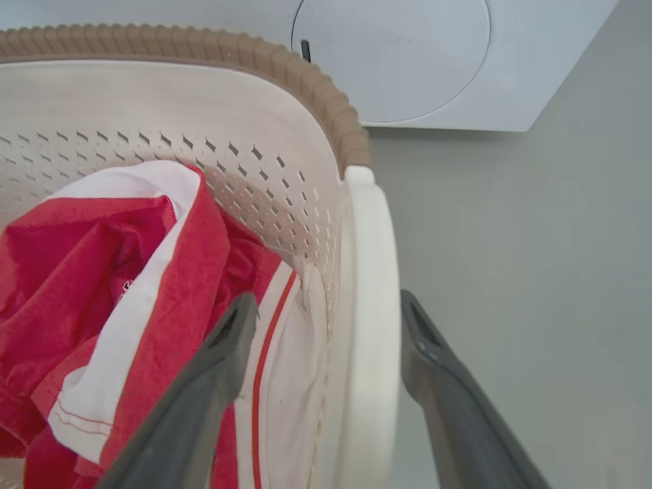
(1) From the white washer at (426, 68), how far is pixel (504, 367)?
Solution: About 19.2 cm
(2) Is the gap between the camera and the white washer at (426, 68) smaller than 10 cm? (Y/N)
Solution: N
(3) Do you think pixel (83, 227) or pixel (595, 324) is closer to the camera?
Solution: Pixel (83, 227)
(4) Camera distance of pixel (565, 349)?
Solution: About 21.0 cm
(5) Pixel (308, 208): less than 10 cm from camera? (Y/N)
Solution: N
